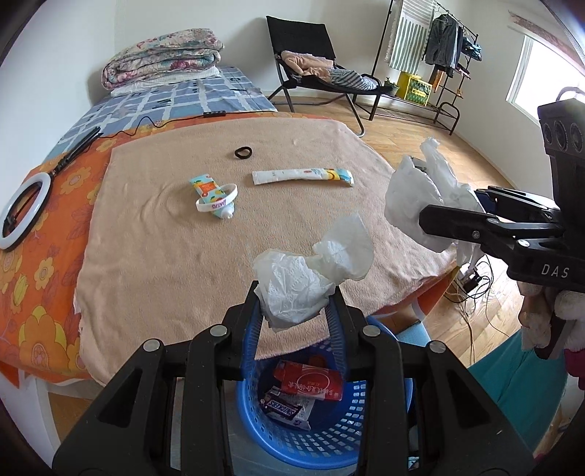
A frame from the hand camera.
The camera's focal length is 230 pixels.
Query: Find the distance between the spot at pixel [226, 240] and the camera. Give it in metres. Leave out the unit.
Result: 0.289
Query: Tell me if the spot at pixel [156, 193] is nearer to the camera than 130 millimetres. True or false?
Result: False.
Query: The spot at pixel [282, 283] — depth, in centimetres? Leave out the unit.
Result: 8.8
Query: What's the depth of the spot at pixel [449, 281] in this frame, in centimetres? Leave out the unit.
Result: 42.1
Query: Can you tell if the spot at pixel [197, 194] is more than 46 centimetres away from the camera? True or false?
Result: False.
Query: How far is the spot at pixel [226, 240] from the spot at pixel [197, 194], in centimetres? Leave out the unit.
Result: 10.5
